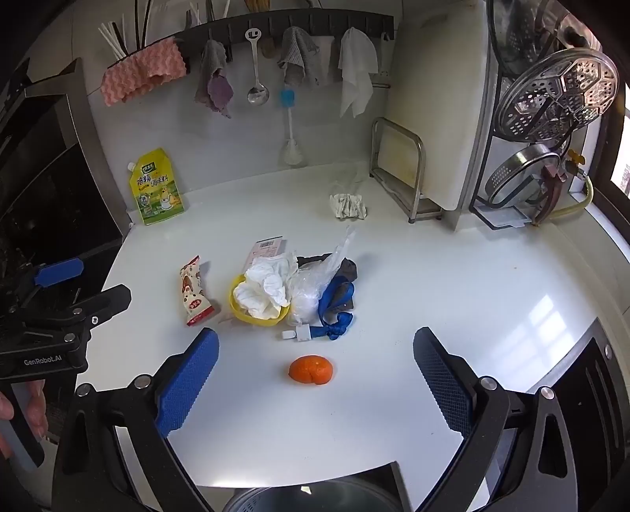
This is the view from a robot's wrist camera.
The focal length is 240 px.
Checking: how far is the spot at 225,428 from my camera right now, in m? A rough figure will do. 0.22 m
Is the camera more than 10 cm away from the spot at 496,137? yes
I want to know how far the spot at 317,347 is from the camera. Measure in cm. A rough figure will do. 29 cm
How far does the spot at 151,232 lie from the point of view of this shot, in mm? 489 mm
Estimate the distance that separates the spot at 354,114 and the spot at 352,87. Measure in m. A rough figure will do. 0.06 m
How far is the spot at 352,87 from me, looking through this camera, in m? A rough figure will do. 0.36 m
